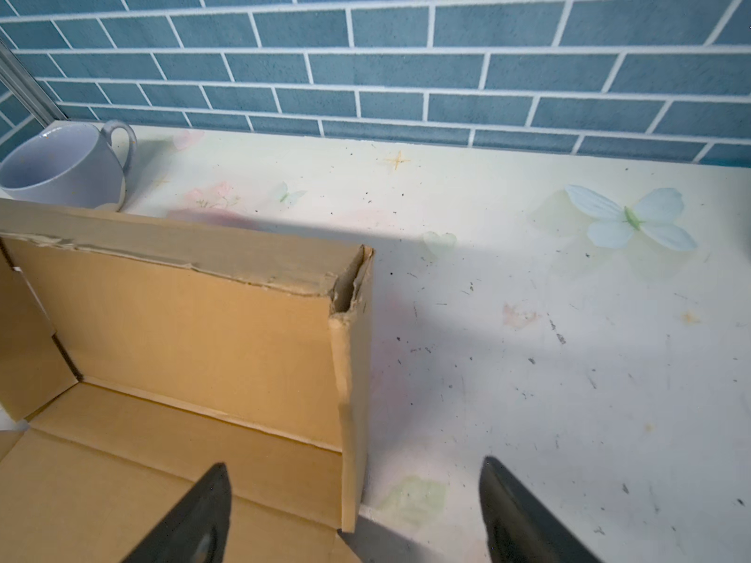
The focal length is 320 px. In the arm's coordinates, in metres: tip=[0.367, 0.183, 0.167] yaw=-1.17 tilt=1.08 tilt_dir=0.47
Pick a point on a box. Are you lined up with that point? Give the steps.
Box: pixel (193, 331)
Spot straight below the gripper: (377, 505)
Error right in the picture ≈ -0.115 m
Error up in the picture ≈ 0.089 m
Picture right, in the arm's axes = (cos(yaw), sin(yaw)) = (cos(-1.17), sin(-1.17)) = (0.390, -0.921)
Picture up, in the arm's axes = (-sin(yaw), cos(yaw)) = (0.921, 0.390)
Move = error right × picture right + error up × picture up = -0.115 × (0.390, -0.921) + 0.089 × (0.921, 0.390) = (0.037, 0.141) m
New position = tip + move = (0.367, 0.183) + (0.037, 0.141) = (0.404, 0.324) m
Distance to move = √(0.037² + 0.141²) = 0.146 m
Lined up (within 0.02 m)? 0.146 ≥ 0.02, so no
